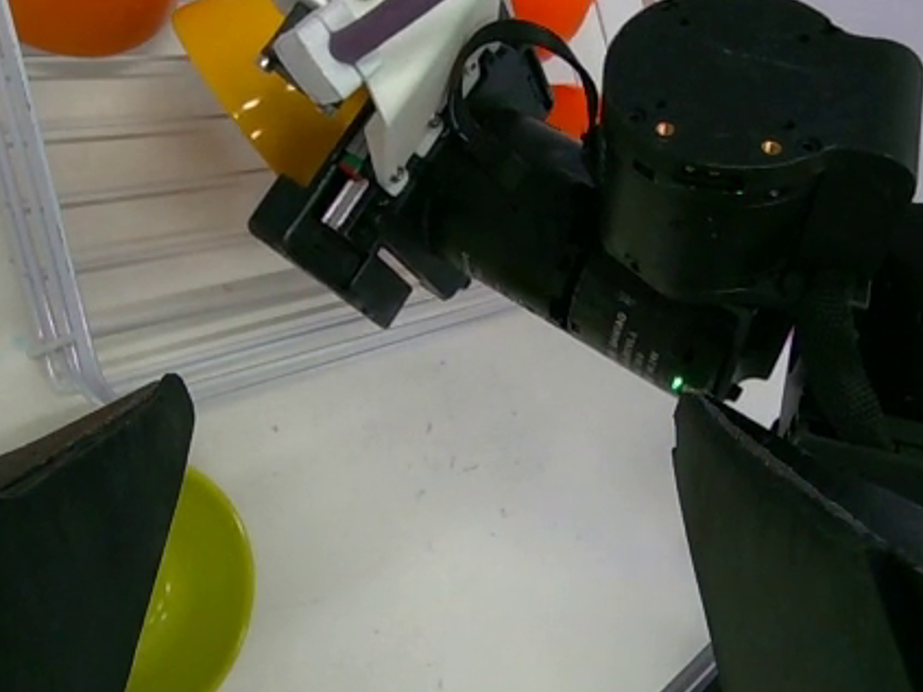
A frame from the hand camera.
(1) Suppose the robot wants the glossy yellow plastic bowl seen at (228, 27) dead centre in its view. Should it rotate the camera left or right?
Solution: left
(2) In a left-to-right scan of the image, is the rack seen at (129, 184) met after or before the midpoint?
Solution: before
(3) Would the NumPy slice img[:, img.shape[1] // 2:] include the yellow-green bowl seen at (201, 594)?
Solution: no
